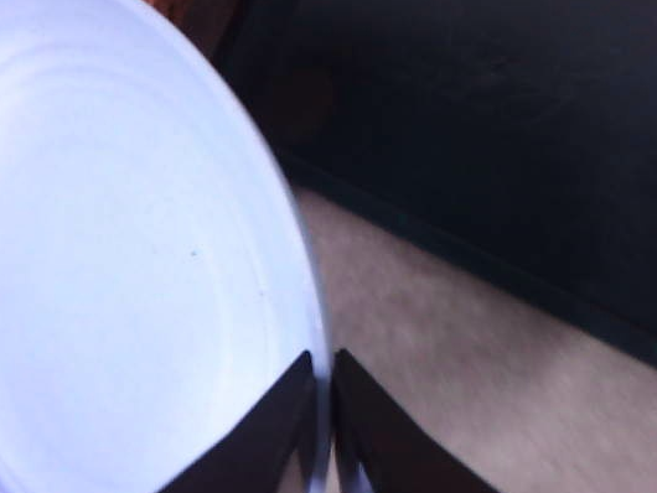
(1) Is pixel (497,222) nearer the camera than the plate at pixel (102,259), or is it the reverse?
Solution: the plate at pixel (102,259)
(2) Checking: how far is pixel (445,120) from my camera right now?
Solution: approx. 0.248m
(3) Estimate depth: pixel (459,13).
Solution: approx. 0.251m
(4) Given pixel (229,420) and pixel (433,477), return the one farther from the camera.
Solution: pixel (229,420)
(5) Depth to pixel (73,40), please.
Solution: approx. 0.143m
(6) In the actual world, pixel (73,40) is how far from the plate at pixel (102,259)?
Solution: approx. 0.060m
